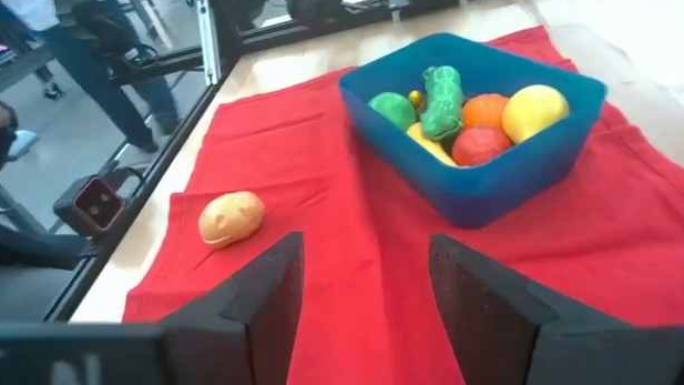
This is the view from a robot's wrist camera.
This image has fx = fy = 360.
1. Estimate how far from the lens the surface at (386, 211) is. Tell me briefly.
The camera depth at the surface at (386, 211) is 293 millimeters.
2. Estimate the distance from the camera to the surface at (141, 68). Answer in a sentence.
From the lens, the surface at (141, 68) is about 717 millimeters away.
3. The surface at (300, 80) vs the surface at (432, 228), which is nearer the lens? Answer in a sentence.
Of the surface at (300, 80) and the surface at (432, 228), nearest the camera position is the surface at (432, 228).
